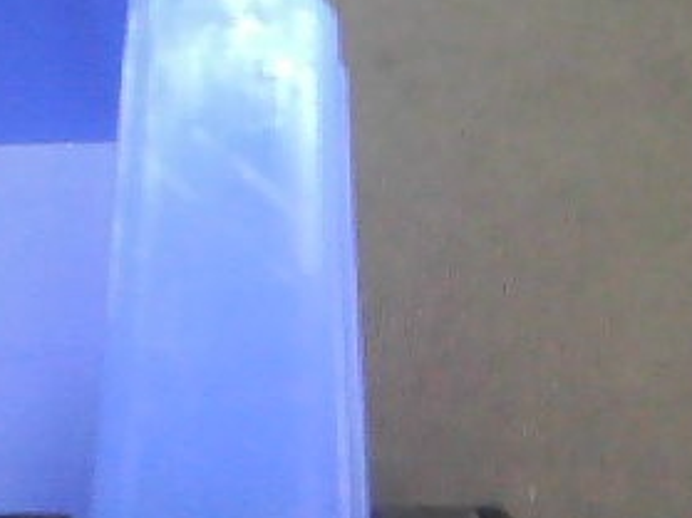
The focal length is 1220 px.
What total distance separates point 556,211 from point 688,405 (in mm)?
99

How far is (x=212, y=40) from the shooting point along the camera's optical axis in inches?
4.59

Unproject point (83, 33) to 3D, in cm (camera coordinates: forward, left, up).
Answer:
(28.3, 6.2, 5.3)

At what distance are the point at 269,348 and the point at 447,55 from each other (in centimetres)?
49.0

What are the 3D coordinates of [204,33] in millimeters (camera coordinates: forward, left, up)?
(117, 14, 22)

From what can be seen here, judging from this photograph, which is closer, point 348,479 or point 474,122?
point 348,479

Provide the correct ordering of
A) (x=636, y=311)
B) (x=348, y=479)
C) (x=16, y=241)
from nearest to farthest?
(x=348, y=479), (x=16, y=241), (x=636, y=311)

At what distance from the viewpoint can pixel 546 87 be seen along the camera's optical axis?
0.575 meters

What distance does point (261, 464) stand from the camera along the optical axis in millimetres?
100

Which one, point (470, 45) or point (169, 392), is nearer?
point (169, 392)

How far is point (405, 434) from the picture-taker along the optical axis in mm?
443

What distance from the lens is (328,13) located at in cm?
12.2

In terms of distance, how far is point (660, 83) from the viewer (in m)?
0.579

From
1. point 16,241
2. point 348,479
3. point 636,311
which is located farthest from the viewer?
point 636,311

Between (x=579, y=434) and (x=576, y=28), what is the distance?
8.80 inches

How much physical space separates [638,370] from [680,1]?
0.716ft

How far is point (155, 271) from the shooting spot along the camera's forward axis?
0.348 feet

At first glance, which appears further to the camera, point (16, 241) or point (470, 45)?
point (470, 45)

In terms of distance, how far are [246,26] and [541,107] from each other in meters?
0.461

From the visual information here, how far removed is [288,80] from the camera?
0.116m

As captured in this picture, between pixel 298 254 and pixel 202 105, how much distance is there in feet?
0.058

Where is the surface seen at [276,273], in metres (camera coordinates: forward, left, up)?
(0.107, 0.006, -0.001)

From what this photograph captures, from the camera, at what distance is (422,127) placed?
54.4 cm
